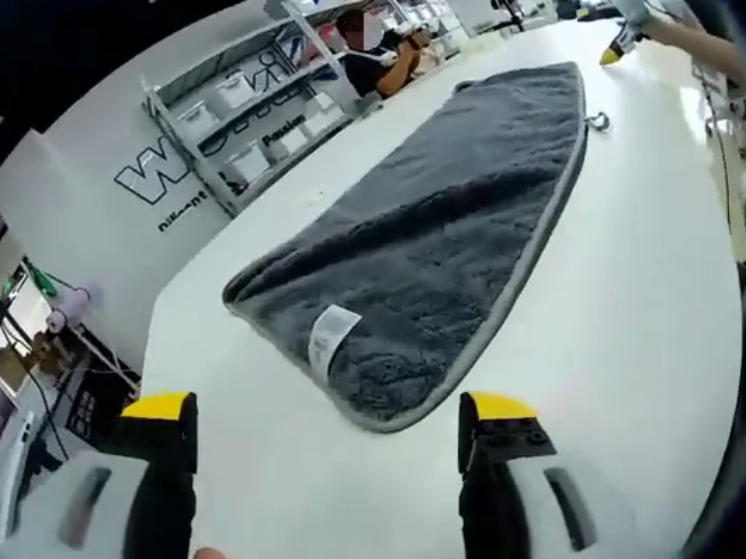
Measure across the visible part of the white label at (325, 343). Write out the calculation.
Physical size ≈ 5.3 cm
Opposite edges: (311, 373), (344, 307)
Size in the image = √((344 - 311)² + (373 - 307)²) = 74 px
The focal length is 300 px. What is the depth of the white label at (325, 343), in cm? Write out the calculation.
Depth = focal length · physical size / size in the image = 300 · 5.3 / 74 = 21.5 cm
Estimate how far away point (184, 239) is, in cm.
257.4
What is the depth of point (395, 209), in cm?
27.6
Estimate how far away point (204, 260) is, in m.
0.863
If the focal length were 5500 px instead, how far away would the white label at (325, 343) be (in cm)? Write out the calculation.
Depth = focal length · physical size / size in the image = 5500 · 5.3 / 74 = 393.9 cm
